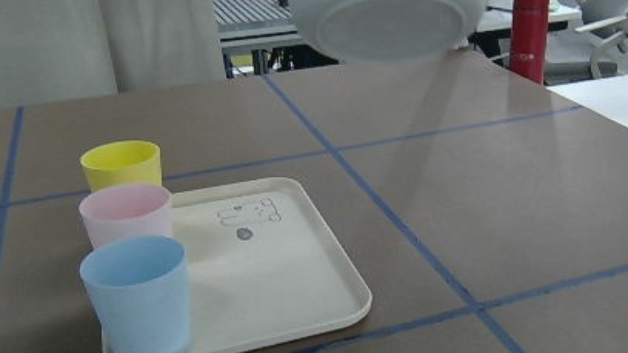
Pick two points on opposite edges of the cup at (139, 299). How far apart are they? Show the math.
Real size ≈ 6.7 cm
Endpoints: (95, 309), (188, 290)
Size in pixels = √((188 − 95)² + (309 − 290)²) = 95 px
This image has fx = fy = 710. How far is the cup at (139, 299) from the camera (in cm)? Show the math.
Depth = focal length × real size / size in pixels = 710 × 6.7 / 95 = 50.1 cm
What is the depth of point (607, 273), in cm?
65.9
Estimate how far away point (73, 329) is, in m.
0.603
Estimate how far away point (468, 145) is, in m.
0.947
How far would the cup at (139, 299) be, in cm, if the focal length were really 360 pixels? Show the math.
Depth = focal length × real size / size in pixels = 360 × 6.7 / 95 = 25.4 cm
